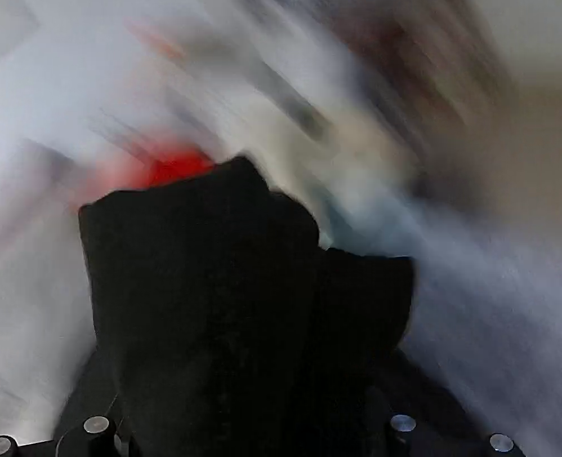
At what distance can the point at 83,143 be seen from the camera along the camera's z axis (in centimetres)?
106.7

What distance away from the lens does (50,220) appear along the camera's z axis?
0.833m

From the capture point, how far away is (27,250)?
81.2 cm

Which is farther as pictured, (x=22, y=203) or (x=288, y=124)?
(x=22, y=203)

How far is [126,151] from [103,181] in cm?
11.6

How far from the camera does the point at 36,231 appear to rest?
0.825 meters

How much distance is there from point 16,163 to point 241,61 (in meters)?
0.863

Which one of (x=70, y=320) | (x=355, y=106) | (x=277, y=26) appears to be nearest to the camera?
(x=355, y=106)

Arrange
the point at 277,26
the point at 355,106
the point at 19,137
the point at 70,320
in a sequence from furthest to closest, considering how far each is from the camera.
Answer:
the point at 277,26
the point at 19,137
the point at 70,320
the point at 355,106

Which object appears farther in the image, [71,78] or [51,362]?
[71,78]

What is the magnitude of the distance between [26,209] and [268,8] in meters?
1.175

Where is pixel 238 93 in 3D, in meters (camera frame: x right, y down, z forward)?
(-0.101, -0.343, 0.831)

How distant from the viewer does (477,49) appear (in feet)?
4.687

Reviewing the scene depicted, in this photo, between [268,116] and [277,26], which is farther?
[277,26]

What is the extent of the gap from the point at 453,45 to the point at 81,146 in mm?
1727

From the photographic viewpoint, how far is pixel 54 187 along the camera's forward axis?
989 mm

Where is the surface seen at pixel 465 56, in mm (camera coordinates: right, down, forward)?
(952, -898, 1440)

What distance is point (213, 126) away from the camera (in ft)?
2.965

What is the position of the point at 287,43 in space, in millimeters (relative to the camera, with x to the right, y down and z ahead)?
(40, -749, 1261)

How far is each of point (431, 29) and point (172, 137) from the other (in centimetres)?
137.6

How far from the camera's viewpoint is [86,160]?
1078 mm

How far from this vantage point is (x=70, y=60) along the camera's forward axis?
1.001m

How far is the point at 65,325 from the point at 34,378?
179mm
